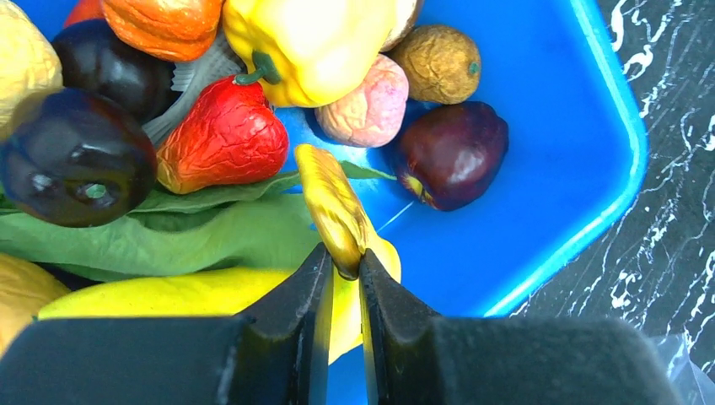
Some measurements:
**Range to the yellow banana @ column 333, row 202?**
approximately 13.3 centimetres

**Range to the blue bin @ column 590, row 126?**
approximately 20.6 centimetres

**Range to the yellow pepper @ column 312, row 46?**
approximately 17.4 centimetres

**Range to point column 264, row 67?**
approximately 18.9 centimetres

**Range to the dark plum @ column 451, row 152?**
approximately 23.1 centimetres

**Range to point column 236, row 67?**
approximately 22.2 centimetres

